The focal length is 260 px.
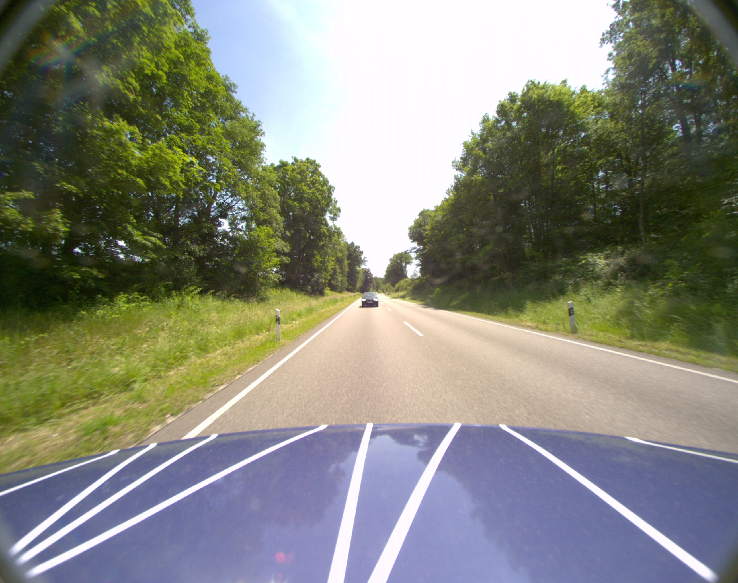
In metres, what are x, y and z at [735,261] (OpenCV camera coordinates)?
(14.08, -1.27, 10.00)

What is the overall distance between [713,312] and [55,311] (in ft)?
66.5

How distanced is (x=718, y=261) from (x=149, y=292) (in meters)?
24.8

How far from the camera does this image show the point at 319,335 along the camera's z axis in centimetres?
1023

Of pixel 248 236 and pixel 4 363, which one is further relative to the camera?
pixel 248 236

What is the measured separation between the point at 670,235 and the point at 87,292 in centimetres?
3431

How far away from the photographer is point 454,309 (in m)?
20.6

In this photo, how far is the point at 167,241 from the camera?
1535 centimetres

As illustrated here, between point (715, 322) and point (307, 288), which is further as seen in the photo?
point (307, 288)

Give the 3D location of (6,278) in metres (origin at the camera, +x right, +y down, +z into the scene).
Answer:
(-12.15, -0.52, 8.65)

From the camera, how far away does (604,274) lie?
1577cm

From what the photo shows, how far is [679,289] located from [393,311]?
1486cm

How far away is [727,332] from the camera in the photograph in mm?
7070

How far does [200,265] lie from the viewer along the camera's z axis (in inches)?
640

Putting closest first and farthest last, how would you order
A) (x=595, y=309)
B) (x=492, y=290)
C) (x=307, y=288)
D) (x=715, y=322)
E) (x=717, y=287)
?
(x=715, y=322) → (x=717, y=287) → (x=595, y=309) → (x=492, y=290) → (x=307, y=288)

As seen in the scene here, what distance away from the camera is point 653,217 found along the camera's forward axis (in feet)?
66.8

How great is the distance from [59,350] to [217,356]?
309cm

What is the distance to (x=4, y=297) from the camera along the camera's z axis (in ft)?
21.8

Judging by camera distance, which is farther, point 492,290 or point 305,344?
point 492,290

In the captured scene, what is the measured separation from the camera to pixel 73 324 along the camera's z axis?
7.65 m

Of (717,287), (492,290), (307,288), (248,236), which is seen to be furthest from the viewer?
(307,288)

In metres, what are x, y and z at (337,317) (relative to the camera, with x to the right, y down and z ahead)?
(-2.19, 1.54, 17.16)

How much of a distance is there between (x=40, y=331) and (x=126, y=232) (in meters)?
3.82
